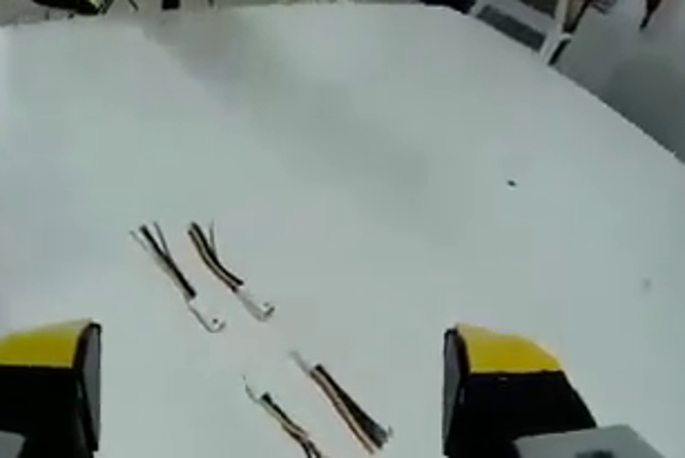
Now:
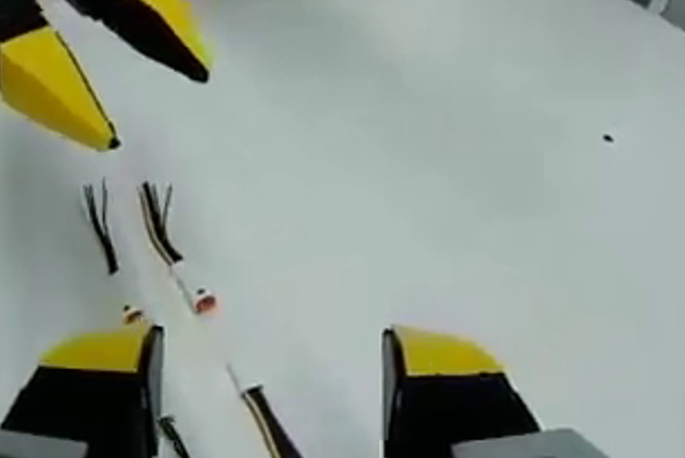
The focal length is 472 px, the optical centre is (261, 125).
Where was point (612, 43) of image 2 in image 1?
[513, 95]
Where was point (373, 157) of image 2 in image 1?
[349, 198]
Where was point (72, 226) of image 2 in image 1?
[137, 257]
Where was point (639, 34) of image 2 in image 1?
[536, 85]
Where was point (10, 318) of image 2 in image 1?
[115, 341]
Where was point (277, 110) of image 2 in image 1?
[270, 158]
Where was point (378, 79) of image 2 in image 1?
[338, 131]
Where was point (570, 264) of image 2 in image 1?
[493, 274]
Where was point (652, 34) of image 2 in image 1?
[547, 84]
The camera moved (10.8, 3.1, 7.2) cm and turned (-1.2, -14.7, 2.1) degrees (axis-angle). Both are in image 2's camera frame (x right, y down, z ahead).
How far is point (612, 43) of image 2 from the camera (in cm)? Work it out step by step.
In image 1: (513, 95)
Lens distortion: too large to triangulate
Depth ≈ 52.3 cm
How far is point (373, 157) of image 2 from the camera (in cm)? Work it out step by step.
In image 1: (349, 198)
Lens distortion: small
Corrected for the turn = (349, 198) rotated by (1.2, 14.7, -2.1) degrees = (486, 188)
Disparity in x = 486 - 373 = 113 px
Pixels from centre = 486 - 261 = 225 px
Depth = (focal length · move right - pixels from centre · move ahead) / disparity = (472 · 10.8 - 225 · 7.2) / 113 = (5097.6 - 1620) / 113 = 3477.6 / 113 = 30.8 cm
